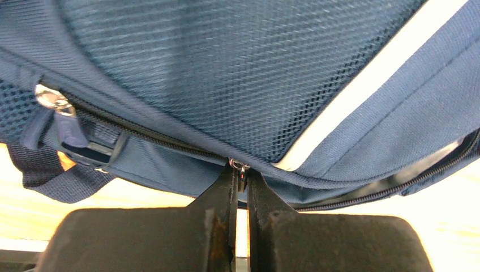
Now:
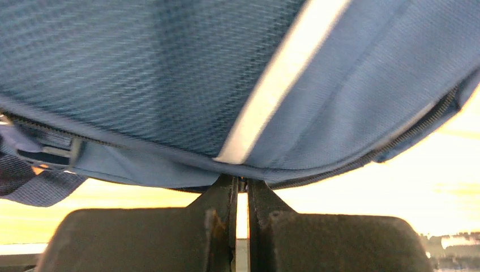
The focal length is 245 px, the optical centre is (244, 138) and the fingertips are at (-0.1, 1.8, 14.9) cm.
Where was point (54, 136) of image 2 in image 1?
[102, 132]
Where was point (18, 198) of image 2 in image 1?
[47, 191]
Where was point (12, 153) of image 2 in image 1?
[51, 145]
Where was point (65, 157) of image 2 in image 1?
[107, 155]
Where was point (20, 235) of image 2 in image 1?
[32, 231]
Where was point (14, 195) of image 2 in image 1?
[44, 187]
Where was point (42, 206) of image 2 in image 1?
[66, 202]
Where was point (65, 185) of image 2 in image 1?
[92, 183]
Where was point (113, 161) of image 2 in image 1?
[150, 165]
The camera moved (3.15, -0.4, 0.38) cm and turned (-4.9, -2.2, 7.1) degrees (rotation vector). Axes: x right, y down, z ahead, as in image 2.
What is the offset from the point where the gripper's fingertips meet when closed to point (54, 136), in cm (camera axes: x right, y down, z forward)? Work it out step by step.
Match in image 1: (102, 132)
Lens distortion: small
Corrected for the turn = (102, 132) rotated by (4.9, 2.2, -7.1) degrees = (113, 128)
Parallax in x = 113 - 54 = 59 px
Pixels from centre = 113 - 244 = -131 px
Depth = (focal length * move right - pixels from centre * move ahead) / parallax = (245 * 3.15 - (-131) * 0.38) / 59 = (771.75 - (-49.78)) / 59 = 821.53 / 59 = 13.9 cm
Right of the camera = (x - centre x) * depth / focal length = (54 - 244) * 13.9 / 245 = -10.8 cm
Down from the camera = (y - centre y) * depth / focal length = (136 - 138) * 13.9 / 245 = -0.1 cm
From the fingertips = (right, down, depth) - fingertips = (-10.8, -0.1, 13.9) - (-0.1, 1.8, 14.9) = (-10.7, -1.9, -1.0) cm
Between the fingers? no
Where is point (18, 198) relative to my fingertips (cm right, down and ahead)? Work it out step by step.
Match in image 1: (47, 191)
Lens distortion: small
Corrected for the turn = (47, 191) rotated by (4.9, 2.2, -7.1) degrees = (72, 190)
Parallax in x = 72 - 18 = 54 px
Pixels from centre = 72 - 244 = -172 px
Depth = (focal length * move right - pixels from centre * move ahead) / parallax = (245 * 3.15 - (-172) * 0.38) / 54 = (771.75 - (-65.36)) / 54 = 837.11 / 54 = 15.5 cm
Right of the camera ≈ -14.5 cm
Down from the camera ≈ 3.8 cm
From the fingertips = (right, down, depth) - fingertips = (-14.5, 3.8, 15.5) - (-0.1, 1.8, 14.9) = (-14.4, 2.0, 0.6) cm
Between the fingers? no
